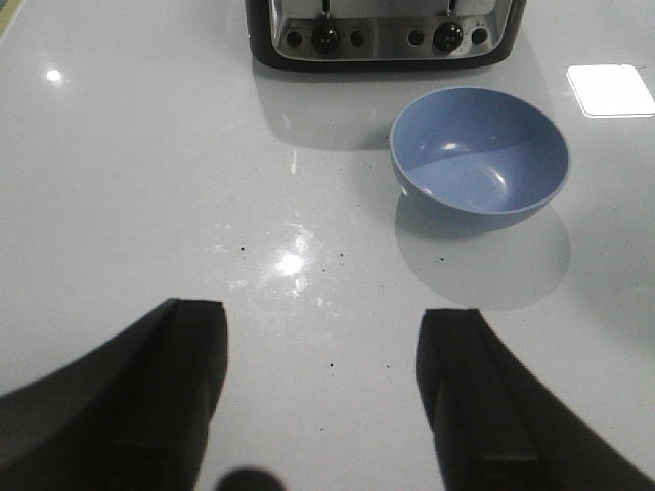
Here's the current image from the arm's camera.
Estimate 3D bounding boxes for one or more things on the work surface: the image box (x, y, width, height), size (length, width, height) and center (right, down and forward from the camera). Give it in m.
1. blue bowl: [390, 87, 179, 143], [0.133, 0.129, 0.057], [0.117, -0.061, 0.404] m

